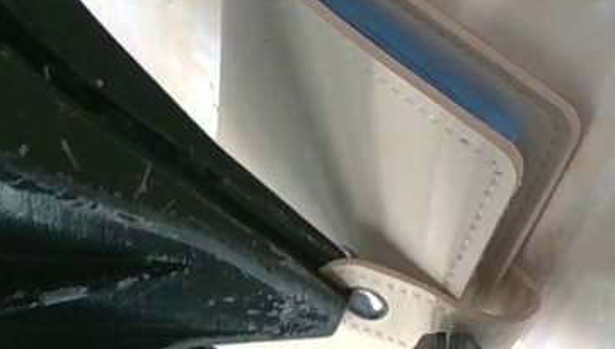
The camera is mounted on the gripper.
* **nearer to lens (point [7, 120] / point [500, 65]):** point [7, 120]
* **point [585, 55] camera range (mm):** 116
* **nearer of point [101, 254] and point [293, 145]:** point [101, 254]
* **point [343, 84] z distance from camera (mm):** 135
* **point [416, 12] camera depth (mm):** 136
